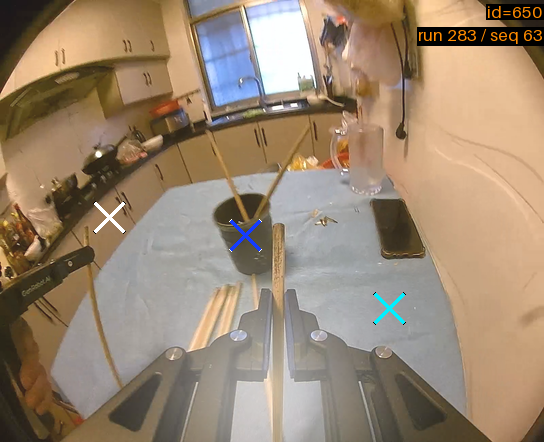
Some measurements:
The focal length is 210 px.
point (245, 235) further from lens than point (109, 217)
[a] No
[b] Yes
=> a
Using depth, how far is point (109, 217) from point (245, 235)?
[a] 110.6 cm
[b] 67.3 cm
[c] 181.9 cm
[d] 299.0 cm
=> a
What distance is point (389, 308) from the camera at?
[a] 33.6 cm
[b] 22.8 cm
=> b
